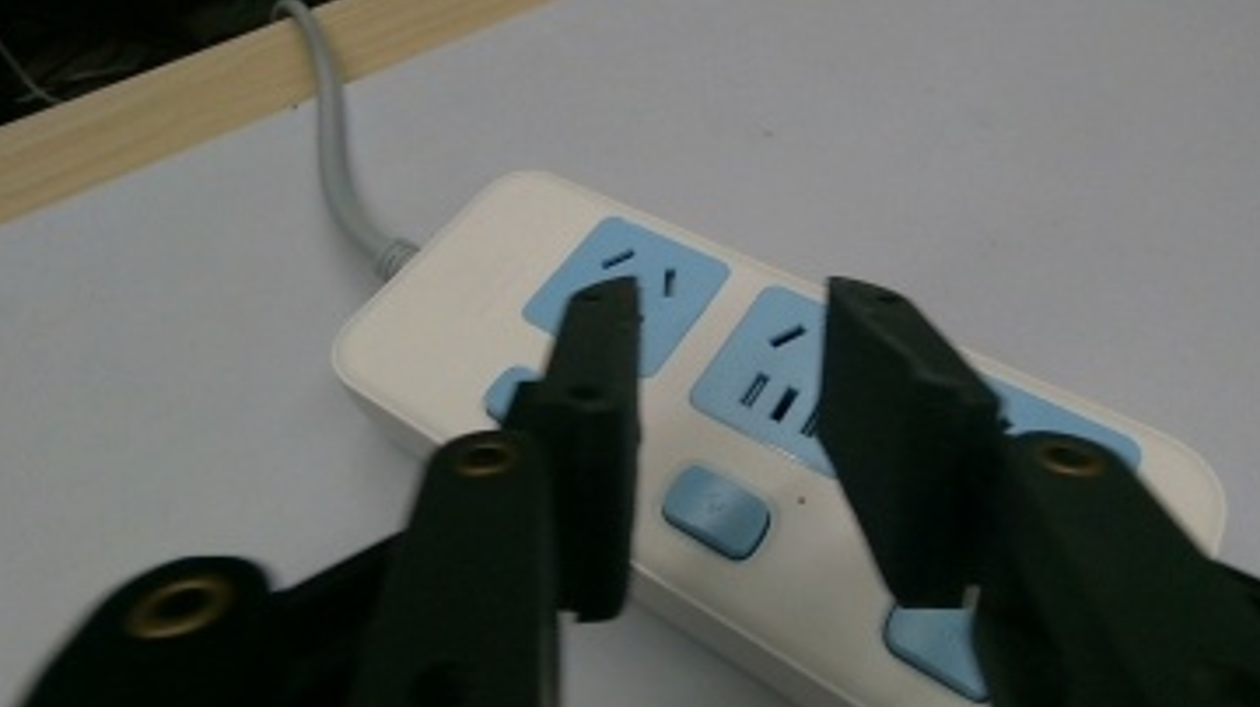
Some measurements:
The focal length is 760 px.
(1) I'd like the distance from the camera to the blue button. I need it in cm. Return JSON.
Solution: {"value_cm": 13.2}
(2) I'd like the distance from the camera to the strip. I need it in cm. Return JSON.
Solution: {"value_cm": 16.2}
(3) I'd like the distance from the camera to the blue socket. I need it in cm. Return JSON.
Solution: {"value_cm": 14.7}
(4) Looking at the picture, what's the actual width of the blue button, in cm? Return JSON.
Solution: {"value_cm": 1.2}
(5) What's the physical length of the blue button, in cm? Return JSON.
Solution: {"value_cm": 1.8}
